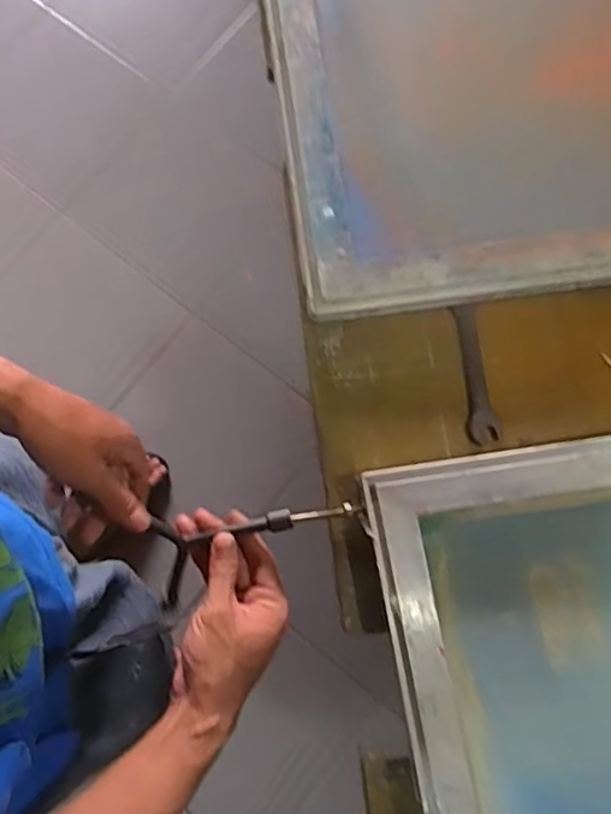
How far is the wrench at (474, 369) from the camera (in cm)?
54.2
